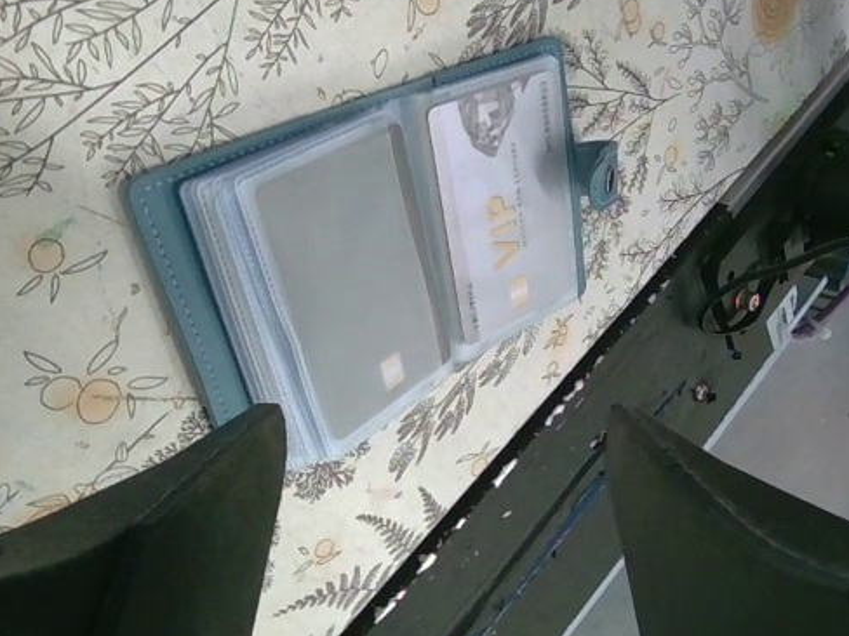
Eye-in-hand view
**Scanning the photo from right to left, which object comes up first: the dark grey card at pixel (x=334, y=207) or the whitish credit card at pixel (x=494, y=129)?**
the whitish credit card

**Which way would a fan aimed from the dark grey card at pixel (x=334, y=207) at the whitish credit card at pixel (x=494, y=129) push the air, right or left as seen by the camera?**
right

